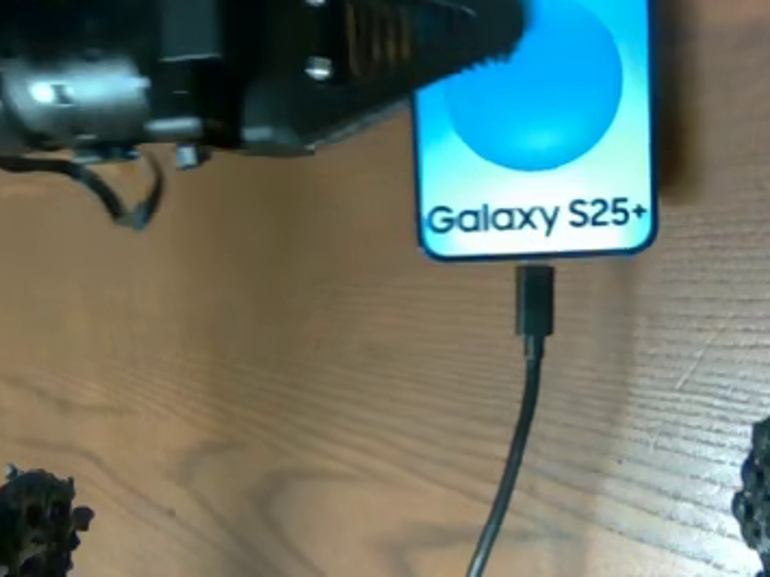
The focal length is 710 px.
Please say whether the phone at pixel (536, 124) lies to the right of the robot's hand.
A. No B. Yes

B.

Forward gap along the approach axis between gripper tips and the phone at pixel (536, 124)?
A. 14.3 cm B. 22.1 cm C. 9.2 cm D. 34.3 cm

A.

